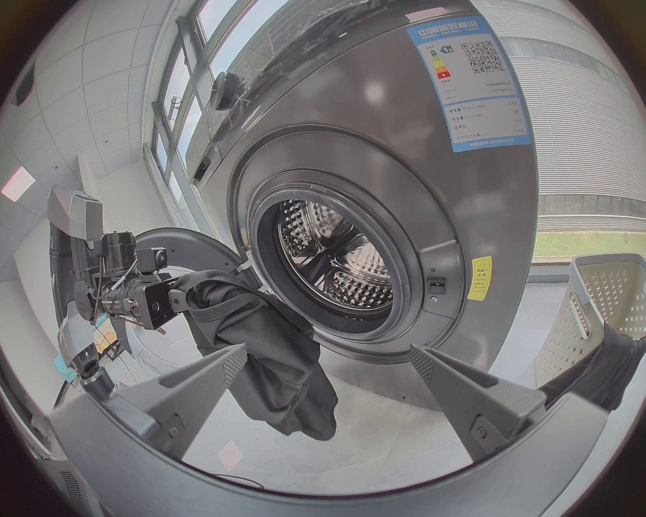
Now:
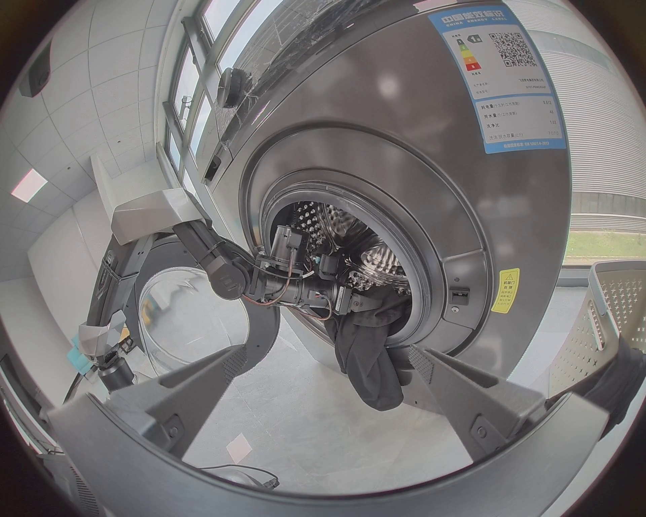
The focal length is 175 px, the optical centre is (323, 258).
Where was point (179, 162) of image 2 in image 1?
[165, 164]
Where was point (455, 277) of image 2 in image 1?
[431, 268]
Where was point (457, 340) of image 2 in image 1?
[438, 331]
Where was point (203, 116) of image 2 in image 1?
[192, 117]
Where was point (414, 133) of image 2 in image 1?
[390, 136]
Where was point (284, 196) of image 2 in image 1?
[271, 195]
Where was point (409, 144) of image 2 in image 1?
[386, 147]
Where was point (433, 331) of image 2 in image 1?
[414, 322]
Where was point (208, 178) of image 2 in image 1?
[197, 178]
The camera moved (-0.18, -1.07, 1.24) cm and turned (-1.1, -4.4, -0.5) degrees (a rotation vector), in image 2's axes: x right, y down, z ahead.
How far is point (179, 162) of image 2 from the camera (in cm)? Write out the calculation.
In image 1: (165, 164)
Lens distortion: too large to triangulate
Depth by eye ≈ 241.1 cm
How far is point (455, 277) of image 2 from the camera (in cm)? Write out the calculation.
In image 1: (431, 268)
Lens distortion: too large to triangulate
Depth by eye ≈ 15.2 cm
